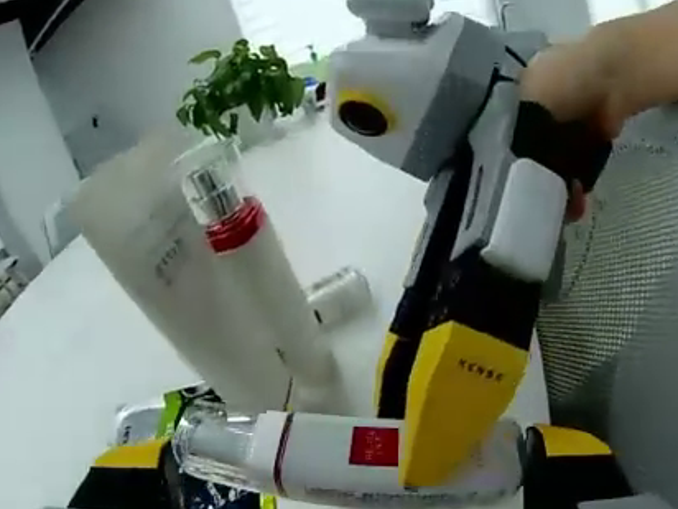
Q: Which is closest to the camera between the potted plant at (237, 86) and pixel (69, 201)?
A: pixel (69, 201)
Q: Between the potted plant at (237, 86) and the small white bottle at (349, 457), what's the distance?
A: roughly 95.3 centimetres
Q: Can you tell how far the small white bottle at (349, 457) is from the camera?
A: roughly 9.1 centimetres
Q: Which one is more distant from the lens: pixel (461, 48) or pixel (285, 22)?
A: pixel (285, 22)
